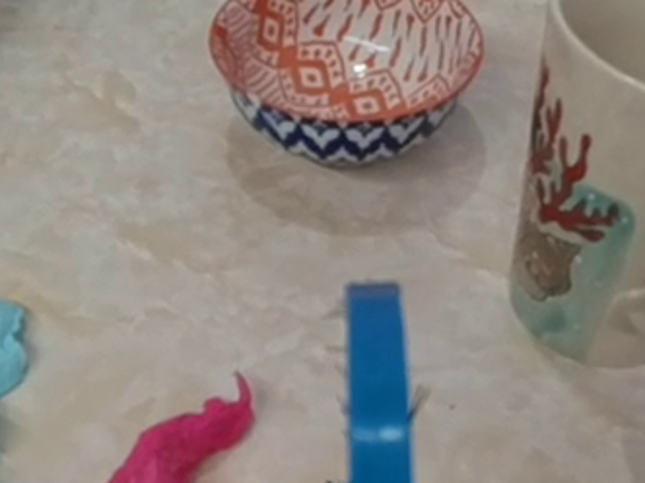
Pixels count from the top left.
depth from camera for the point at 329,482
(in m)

Approximately 0.333 meters

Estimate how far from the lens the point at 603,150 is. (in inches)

Approximately 11.8 inches

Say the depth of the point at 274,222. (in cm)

Approximately 42.6 centimeters

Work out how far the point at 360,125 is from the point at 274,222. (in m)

Approximately 0.063 meters

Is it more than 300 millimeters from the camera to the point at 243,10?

Yep

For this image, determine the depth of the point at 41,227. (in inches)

Approximately 16.6 inches

